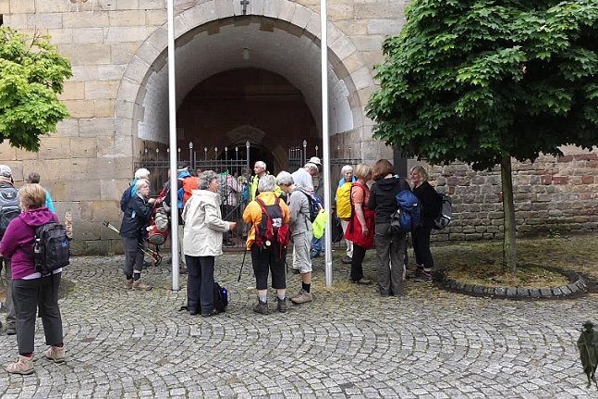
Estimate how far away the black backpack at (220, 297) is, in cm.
593.4
